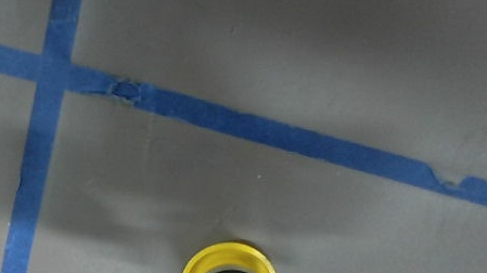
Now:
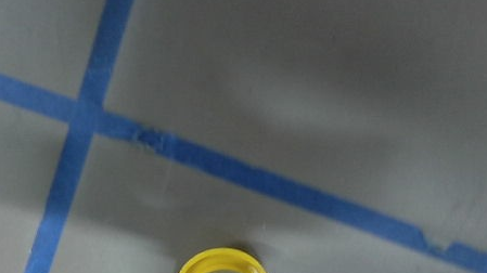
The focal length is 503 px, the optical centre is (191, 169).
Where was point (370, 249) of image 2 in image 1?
[376, 193]
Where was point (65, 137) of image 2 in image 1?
[33, 98]
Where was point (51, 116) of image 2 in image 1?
[15, 75]
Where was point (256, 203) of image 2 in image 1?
[249, 152]
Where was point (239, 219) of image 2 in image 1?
[231, 172]
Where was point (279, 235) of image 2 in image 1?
[276, 186]
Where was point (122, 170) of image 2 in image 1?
[99, 129]
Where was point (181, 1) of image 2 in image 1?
out of view
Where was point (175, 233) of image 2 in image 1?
[163, 193]
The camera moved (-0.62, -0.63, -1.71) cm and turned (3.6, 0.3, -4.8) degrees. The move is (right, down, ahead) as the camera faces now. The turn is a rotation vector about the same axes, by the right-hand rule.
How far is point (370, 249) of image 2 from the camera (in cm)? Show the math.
Match in image 1: (376, 193)
Lens distortion: small
With the camera's turn undone = (376, 193) rotated by (-3.6, -0.3, 4.8) degrees = (370, 240)
Parallax in y = 240 − 249 = -9 px, too small to triangulate
Estimated depth ≈ 21.3 cm
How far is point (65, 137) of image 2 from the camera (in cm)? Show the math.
Match in image 1: (33, 98)
Lens distortion: small
With the camera's turn undone = (33, 98) rotated by (-3.6, -0.3, 4.8) degrees = (36, 117)
Parallax in x = 36 − 65 = -29 px
Pixels from centre = 36 − 191 = -155 px
Depth = (focal length × move right − pixels from centre × move ahead) ÷ parallax = (503 × (-0.62) − (-155) × (-1.71)) ÷ (-29) = (-311.86 − 265.05) ÷ (-29) = -576.91 ÷ (-29) = 19.9 cm
